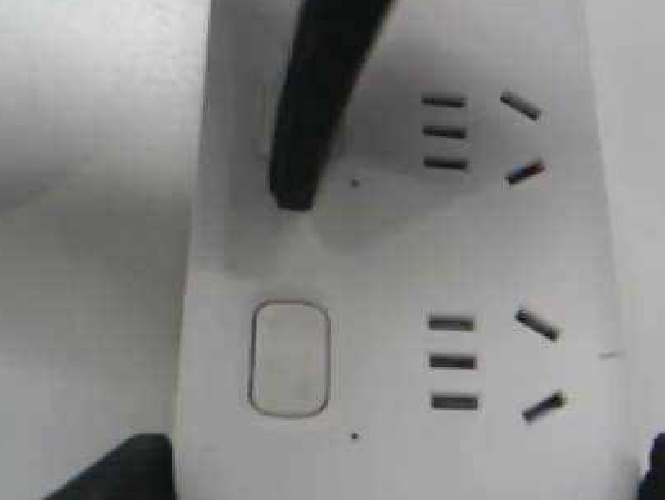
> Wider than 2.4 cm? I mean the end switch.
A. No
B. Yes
A.
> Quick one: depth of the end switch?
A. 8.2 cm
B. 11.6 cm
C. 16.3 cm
B.
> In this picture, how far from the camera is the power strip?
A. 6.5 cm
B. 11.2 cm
B.
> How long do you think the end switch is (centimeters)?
1.7 cm
